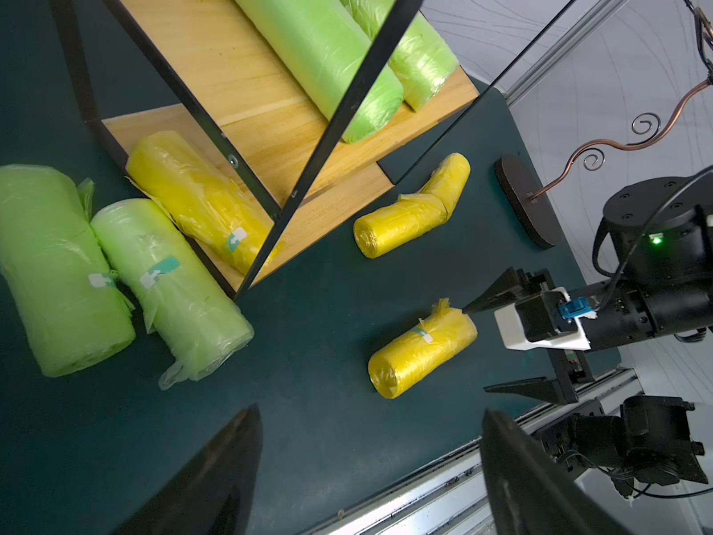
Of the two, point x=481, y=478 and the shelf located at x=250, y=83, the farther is point x=481, y=478.
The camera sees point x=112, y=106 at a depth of 0.30 m.
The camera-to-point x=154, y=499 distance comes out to 0.06 m.
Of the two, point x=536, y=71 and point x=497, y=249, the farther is point x=536, y=71.
